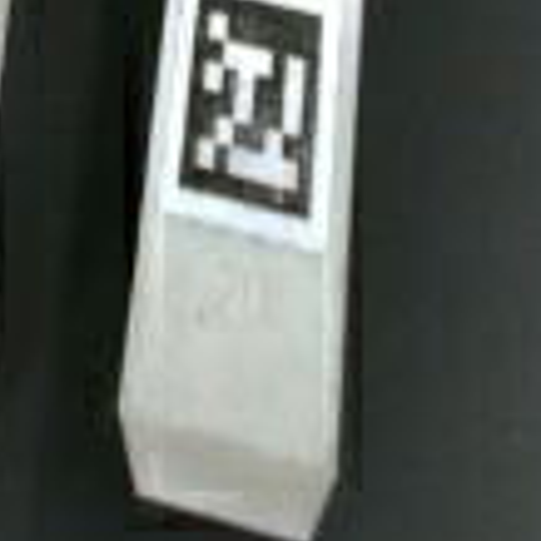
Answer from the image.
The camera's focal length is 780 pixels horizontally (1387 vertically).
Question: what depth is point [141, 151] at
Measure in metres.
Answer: roughly 0.147 m

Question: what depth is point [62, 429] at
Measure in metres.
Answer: roughly 0.136 m

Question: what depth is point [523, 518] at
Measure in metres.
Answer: roughly 0.140 m

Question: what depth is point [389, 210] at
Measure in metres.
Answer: roughly 0.149 m

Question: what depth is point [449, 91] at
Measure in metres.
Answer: roughly 0.155 m

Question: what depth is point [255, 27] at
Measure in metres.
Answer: roughly 0.120 m

